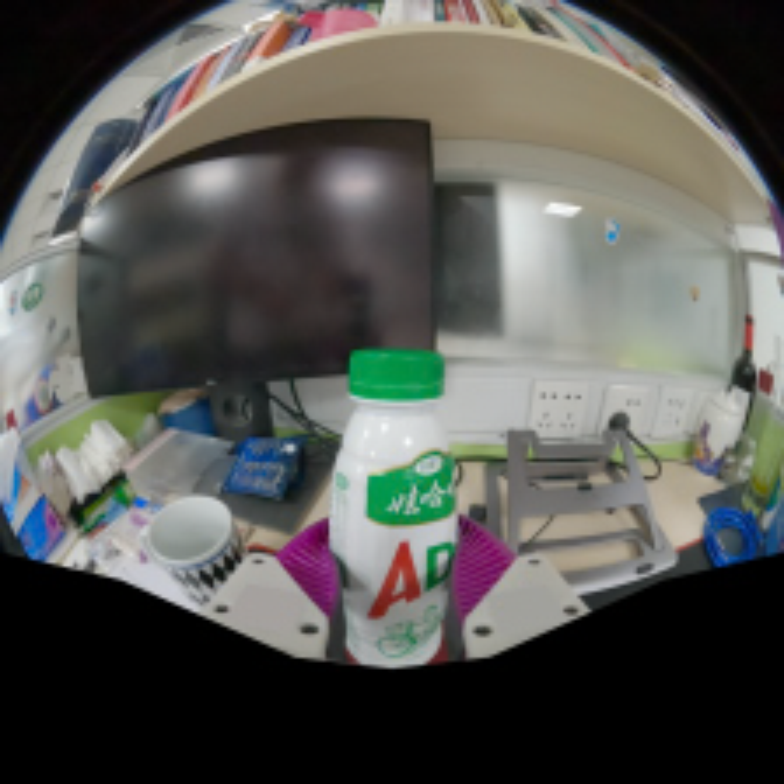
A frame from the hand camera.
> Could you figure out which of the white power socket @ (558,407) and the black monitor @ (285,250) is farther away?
the white power socket
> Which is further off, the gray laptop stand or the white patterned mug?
the gray laptop stand
